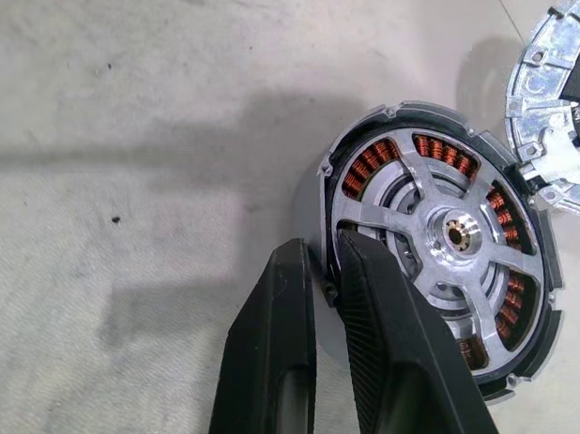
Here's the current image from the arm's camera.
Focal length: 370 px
[request] Depth difference? the spot at (70, 300) vs. the spot at (416, 302).
[reply] 35 mm
[request] I want to know how far the spot at (91, 357) is from the camera.
[reply] 101 mm
[request] Which of the spot at (239, 339) or the small round motor housing seen at (442, 273) is the shorter distance from the camera?
[reply] the spot at (239, 339)
[request] What is the distance between the spot at (70, 300) and the small round motor housing seen at (442, 273), measured point to point?
[reply] 107 mm
[request] What's the distance from my viewpoint to the spot at (79, 366)?
[reply] 99 mm
[request] Between the spot at (79, 366) and the spot at (339, 51), what's the distance?
[reply] 159 mm
[request] i need the depth for the spot at (339, 51)
[reply] 170 mm
[request] What distance is there between the spot at (416, 302) and the spot at (239, 339)?
[reply] 33 mm
